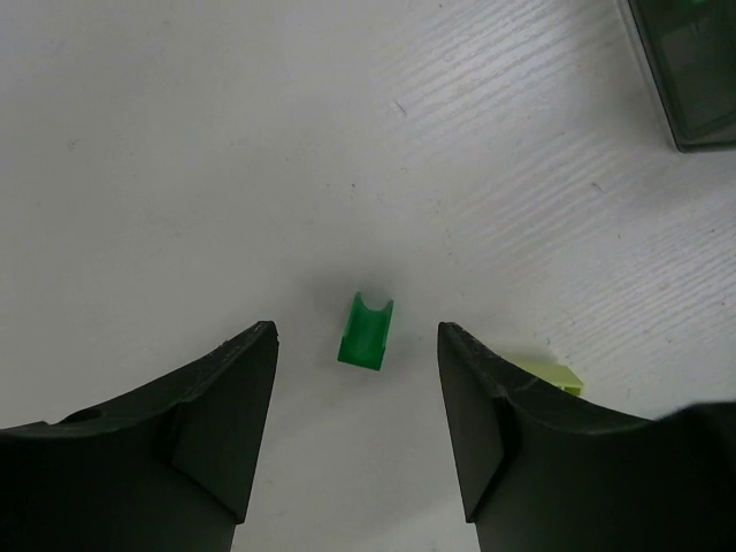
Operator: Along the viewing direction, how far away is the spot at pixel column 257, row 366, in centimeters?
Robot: 12.6
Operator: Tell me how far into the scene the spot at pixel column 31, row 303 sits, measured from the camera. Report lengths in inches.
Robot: 7.8
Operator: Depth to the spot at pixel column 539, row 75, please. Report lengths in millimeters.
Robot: 164
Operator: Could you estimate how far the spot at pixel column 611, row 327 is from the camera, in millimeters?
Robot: 180
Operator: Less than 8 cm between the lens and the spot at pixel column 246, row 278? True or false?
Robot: false
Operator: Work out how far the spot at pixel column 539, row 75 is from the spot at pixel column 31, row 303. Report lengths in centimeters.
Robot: 23.2
